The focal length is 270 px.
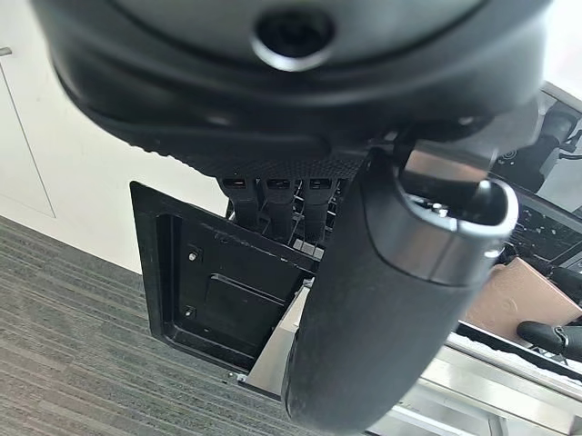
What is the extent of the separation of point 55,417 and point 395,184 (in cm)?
79.3

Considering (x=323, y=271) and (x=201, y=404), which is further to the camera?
(x=201, y=404)

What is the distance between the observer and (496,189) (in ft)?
0.20

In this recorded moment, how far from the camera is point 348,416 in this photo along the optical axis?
0.09 meters

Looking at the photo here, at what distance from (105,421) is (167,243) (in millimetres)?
572

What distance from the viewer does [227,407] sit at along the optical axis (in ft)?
2.12

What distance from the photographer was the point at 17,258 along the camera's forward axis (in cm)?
69.3

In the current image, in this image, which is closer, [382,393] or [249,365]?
[382,393]

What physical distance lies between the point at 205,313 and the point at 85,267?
0.65 meters

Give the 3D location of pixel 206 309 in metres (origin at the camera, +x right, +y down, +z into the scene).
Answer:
(-0.103, 0.086, 0.292)

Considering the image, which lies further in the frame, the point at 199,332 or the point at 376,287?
the point at 199,332

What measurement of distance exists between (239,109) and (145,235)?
0.21m

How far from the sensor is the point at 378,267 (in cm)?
6.2

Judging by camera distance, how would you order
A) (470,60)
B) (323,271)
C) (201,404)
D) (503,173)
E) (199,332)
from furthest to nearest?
(201,404) → (503,173) → (199,332) → (323,271) → (470,60)

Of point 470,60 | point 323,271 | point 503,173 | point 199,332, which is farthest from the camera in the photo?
point 503,173

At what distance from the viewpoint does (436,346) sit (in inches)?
2.81

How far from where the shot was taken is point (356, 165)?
0.09 metres

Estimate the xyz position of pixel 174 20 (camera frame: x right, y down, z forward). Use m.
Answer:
(-0.020, -0.031, 0.042)

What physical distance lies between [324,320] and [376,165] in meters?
0.04

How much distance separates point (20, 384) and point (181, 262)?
619mm

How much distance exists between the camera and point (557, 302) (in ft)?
0.95

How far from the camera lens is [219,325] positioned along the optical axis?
0.31m

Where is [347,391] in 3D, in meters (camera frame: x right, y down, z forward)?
(0.013, 0.047, 0.080)
